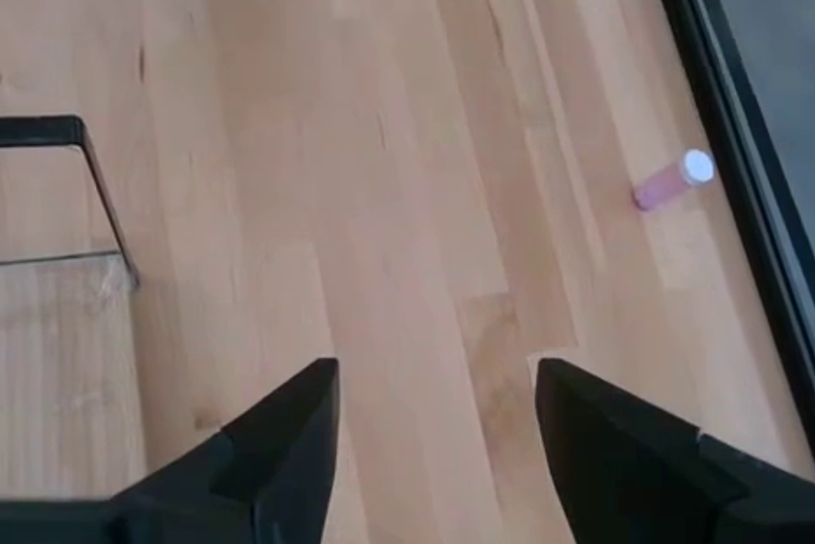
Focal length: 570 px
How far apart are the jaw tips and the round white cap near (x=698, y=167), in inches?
Close to 16.2 in.
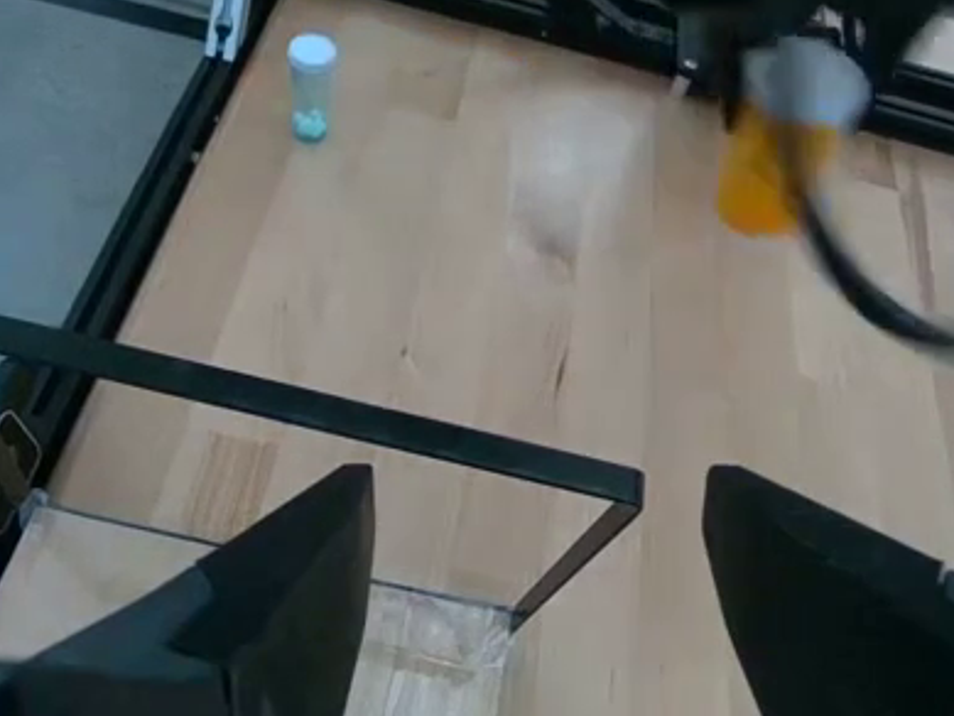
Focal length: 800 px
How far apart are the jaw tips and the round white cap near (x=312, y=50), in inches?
Close to 16.3 in.
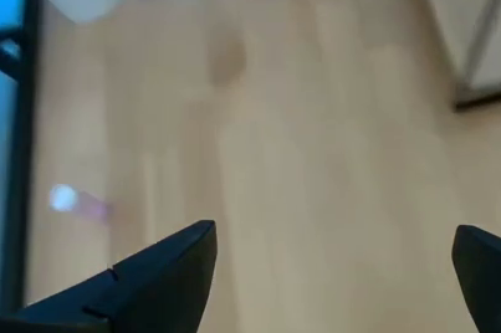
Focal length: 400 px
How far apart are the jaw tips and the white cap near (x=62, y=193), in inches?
Close to 15.2 in.
